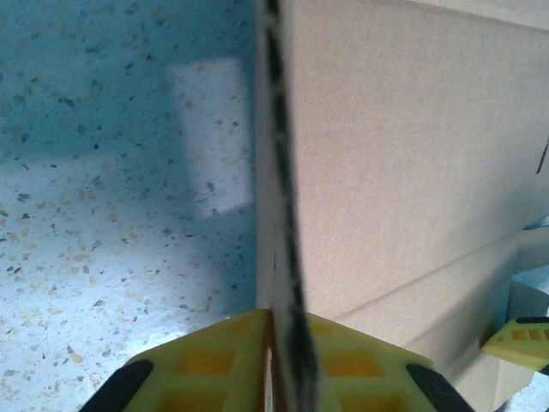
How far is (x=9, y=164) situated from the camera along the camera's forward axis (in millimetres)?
112

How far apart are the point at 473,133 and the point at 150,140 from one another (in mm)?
205

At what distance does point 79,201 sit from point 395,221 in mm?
166

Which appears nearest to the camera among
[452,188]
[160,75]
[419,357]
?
[419,357]

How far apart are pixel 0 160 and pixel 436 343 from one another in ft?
0.96

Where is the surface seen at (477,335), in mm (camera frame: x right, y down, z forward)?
(182, 116, 297)

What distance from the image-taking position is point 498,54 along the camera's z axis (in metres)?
0.22

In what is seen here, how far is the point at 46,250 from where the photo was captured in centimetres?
12.2

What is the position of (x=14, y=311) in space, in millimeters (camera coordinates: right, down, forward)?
(-95, 39, 121)

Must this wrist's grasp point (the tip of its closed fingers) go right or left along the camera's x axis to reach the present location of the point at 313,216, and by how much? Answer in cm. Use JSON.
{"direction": "right", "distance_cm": 1.9}

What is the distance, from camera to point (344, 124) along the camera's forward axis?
16.7 cm

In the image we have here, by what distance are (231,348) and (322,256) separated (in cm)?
11.6

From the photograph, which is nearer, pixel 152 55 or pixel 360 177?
pixel 152 55

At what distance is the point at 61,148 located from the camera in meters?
0.12

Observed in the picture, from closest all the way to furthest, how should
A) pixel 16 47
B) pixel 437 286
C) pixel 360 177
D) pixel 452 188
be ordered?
pixel 16 47 < pixel 360 177 < pixel 452 188 < pixel 437 286

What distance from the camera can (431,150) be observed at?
0.20 m

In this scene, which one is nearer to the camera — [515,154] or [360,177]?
[360,177]

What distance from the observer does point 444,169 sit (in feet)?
0.70

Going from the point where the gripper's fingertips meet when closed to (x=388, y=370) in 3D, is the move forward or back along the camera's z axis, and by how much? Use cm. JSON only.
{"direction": "back", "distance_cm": 3.2}

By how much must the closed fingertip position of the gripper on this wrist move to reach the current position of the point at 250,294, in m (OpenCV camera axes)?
(-0.014, 0.012, 0.078)

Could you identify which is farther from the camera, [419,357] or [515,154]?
[515,154]

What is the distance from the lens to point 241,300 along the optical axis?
0.17 m

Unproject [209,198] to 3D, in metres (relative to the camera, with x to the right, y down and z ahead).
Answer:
(-0.029, -0.003, 0.150)

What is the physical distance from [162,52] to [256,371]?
0.12 meters

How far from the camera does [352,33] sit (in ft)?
0.52

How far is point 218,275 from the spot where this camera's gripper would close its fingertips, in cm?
7.2

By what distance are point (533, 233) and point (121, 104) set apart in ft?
1.19
